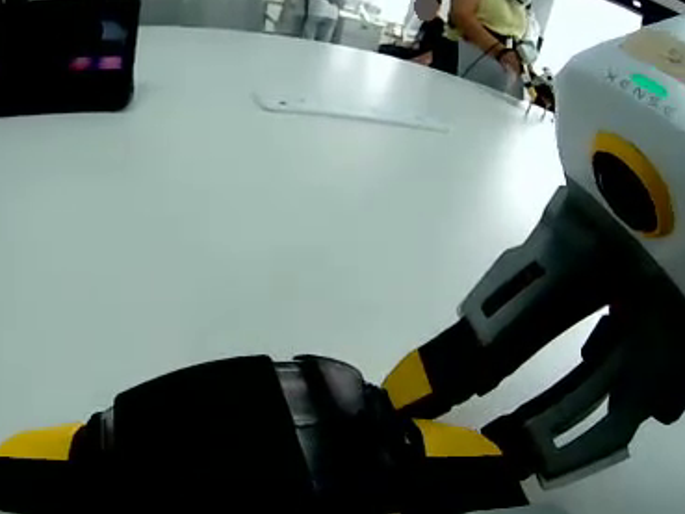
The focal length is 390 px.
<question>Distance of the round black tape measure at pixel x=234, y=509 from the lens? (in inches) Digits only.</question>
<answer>2.5</answer>
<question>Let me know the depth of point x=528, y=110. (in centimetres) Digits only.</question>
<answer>125.0</answer>
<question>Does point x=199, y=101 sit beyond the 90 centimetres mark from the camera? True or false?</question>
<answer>False</answer>
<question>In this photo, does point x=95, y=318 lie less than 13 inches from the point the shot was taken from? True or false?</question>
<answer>True</answer>
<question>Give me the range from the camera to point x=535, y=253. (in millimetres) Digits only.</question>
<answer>132</answer>
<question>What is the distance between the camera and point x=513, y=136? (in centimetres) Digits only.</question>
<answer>75.7</answer>
